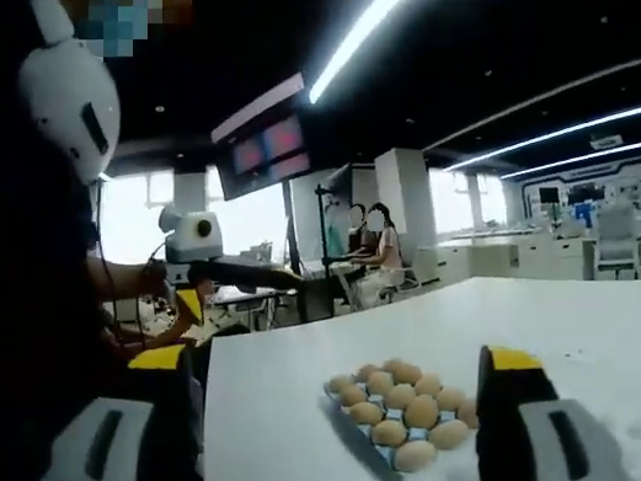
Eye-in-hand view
Using depth, how far is the spot at <423, 402> from the spot at <401, 156>? Reply in plain English. The spot at <423, 402> and the spot at <401, 156> are 4.68 m apart.
Relative to the camera, is the spot at <308, 277> farther off than the spot at <508, 190>? True or false? False.
Are the camera and the spot at <401, 156> separated by more than 2 m? True or false? True.
